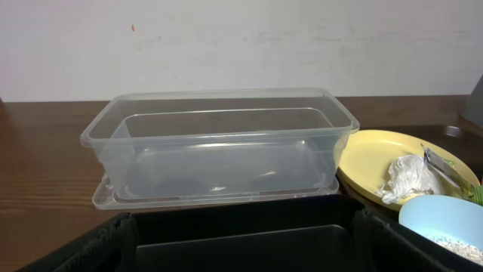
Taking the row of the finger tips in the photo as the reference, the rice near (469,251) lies below it.
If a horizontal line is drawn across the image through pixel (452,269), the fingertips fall above it.
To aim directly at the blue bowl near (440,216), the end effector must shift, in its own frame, down.
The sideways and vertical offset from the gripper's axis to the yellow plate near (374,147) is 22.5 cm right and 12.9 cm down.
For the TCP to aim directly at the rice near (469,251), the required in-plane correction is 22.3 cm right and 13.6 cm down.
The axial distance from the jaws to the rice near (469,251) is 9.5 cm.
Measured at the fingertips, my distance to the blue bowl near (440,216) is 27.2 cm.
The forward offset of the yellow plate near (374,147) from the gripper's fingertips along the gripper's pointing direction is 29.6 cm.
